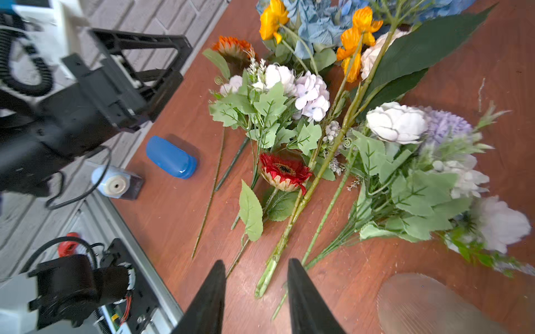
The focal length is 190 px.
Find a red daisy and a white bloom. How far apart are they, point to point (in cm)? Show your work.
Red daisy: at (285, 174), depth ≈ 27.9 cm
White bloom: at (396, 122), depth ≈ 19.7 cm
Offset across the image ≈ 11.9 cm
Depth offset = 27.9 − 19.7 = 8.2 cm
Total distance = √(offset across the image² + depth offset²) = √(11.9² + 8.2²) = 14.5 cm
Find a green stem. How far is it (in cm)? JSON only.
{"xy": [288, 30], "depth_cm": 32.5}
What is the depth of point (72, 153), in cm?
18.7
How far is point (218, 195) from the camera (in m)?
0.381
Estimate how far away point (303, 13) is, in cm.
29.6
